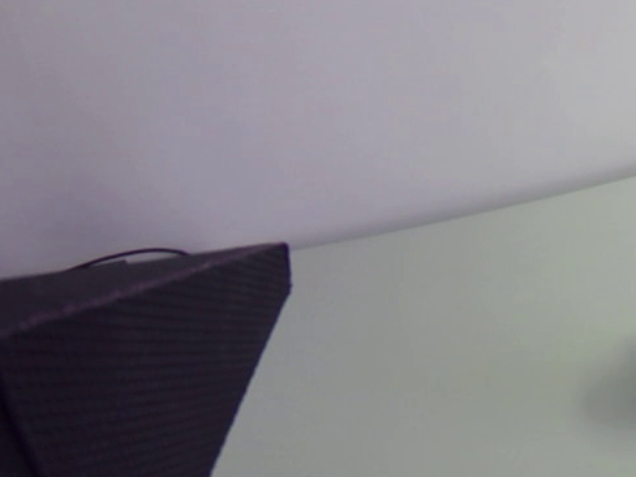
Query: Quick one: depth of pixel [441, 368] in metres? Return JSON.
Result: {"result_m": 0.542}
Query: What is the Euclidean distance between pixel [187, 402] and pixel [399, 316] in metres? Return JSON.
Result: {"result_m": 0.571}
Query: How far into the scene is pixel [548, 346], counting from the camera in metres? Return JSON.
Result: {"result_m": 0.508}
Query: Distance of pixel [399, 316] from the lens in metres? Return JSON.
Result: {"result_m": 0.639}
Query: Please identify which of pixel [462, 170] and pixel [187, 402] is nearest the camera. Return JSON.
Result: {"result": "pixel [187, 402]"}
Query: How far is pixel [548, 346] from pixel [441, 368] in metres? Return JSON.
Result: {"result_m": 0.101}
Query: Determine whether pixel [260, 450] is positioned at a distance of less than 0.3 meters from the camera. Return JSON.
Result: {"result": false}
